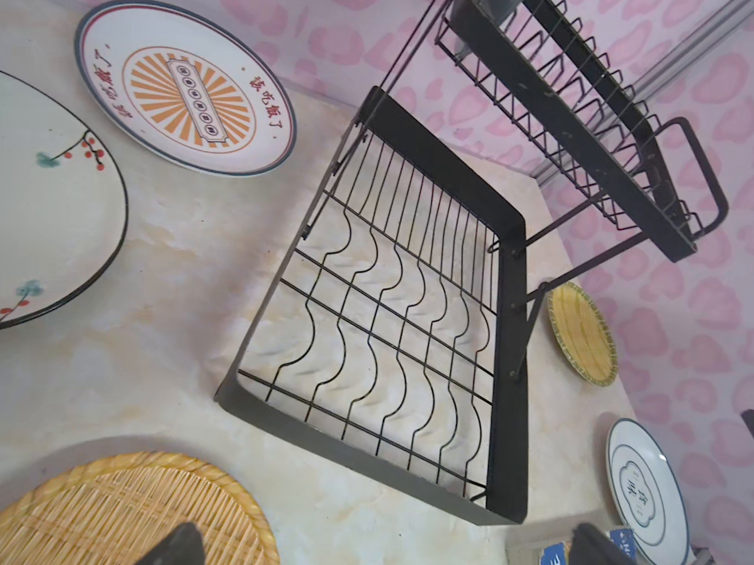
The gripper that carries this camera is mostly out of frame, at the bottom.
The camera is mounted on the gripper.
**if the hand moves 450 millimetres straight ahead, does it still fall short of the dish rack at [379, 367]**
No

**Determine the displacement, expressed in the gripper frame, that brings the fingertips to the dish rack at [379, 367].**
2 millimetres to the right, 120 millimetres down and 265 millimetres forward

